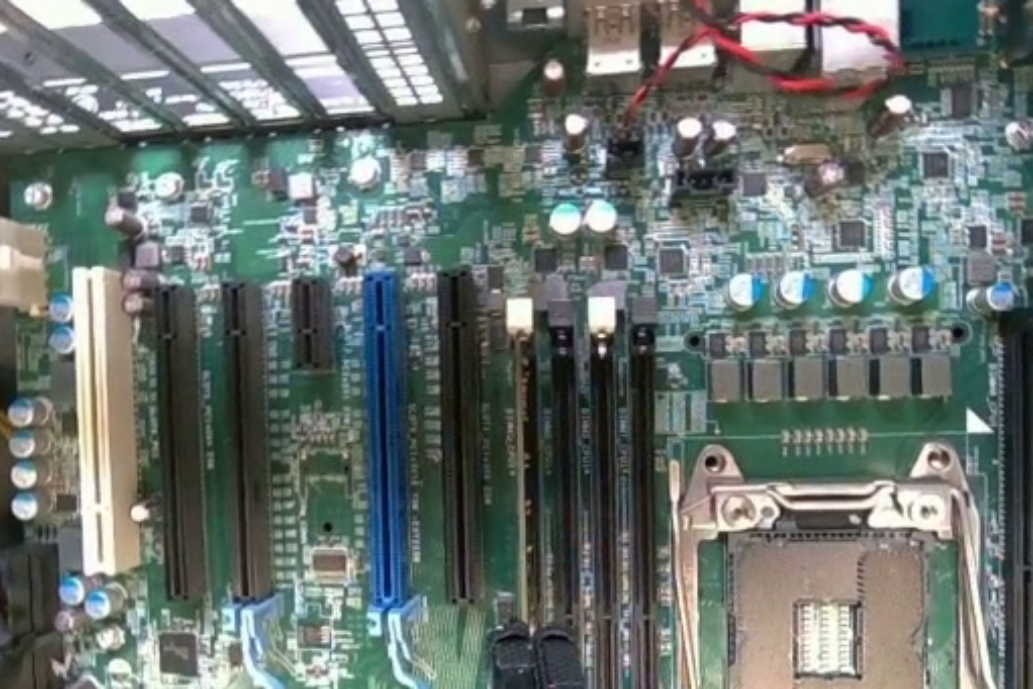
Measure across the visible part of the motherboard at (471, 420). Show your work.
Real size ≈ 27.3 cm
Opposite edges: (16, 428), (1012, 412)
Size in pixels = sqrt((1012 - 16)^2 + (428 - 412)^2) = 996 px
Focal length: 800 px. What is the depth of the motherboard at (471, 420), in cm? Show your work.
Depth = focal length * real size / size in pixels = 800 * 27.3 / 996 = 21.9 cm
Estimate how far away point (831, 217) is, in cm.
20.6
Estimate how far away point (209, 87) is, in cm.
19.5
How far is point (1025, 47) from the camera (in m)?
0.191
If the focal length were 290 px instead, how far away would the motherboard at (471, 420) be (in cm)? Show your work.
Depth = focal length * real size / size in pixels = 290 * 27.3 / 996 = 7.9 cm
